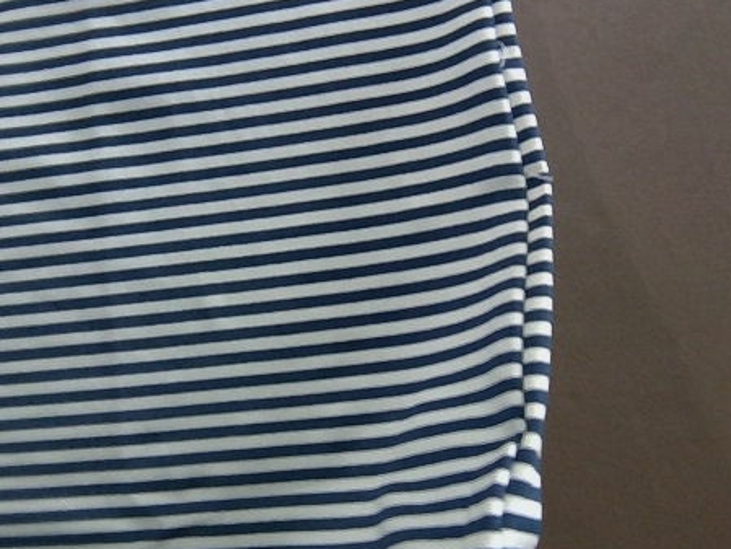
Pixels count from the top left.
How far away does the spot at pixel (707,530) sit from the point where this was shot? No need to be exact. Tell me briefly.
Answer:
Along the camera's viewing axis, the spot at pixel (707,530) is 18 cm out.
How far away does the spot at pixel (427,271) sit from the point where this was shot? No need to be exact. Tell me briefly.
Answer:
Along the camera's viewing axis, the spot at pixel (427,271) is 19 cm out.
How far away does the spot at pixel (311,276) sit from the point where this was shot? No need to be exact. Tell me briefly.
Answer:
Along the camera's viewing axis, the spot at pixel (311,276) is 20 cm out.
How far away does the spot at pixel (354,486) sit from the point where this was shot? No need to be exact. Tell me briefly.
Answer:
Along the camera's viewing axis, the spot at pixel (354,486) is 19 cm out.
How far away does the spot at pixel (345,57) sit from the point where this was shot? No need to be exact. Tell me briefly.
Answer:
Along the camera's viewing axis, the spot at pixel (345,57) is 21 cm out.
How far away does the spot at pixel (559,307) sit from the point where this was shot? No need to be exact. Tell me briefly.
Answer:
Along the camera's viewing axis, the spot at pixel (559,307) is 19 cm out.
